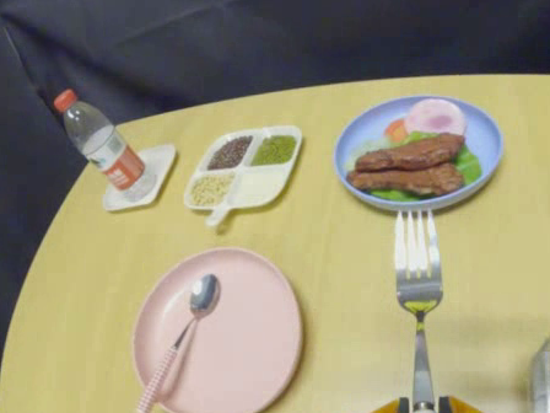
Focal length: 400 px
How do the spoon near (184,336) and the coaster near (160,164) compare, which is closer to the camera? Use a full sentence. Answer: For the spoon near (184,336) versus the coaster near (160,164), closer to the camera is the spoon.
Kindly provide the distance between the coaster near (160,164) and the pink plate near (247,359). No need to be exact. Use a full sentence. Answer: Measured in 3D, the distance from the coaster near (160,164) to the pink plate near (247,359) is 17 inches.
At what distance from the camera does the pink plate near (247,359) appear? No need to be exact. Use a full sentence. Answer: Measured from the camera, the pink plate near (247,359) is 15 inches away.
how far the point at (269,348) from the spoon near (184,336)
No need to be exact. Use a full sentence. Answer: Between the point at (269,348) and the spoon near (184,336), the distance is 4 inches.
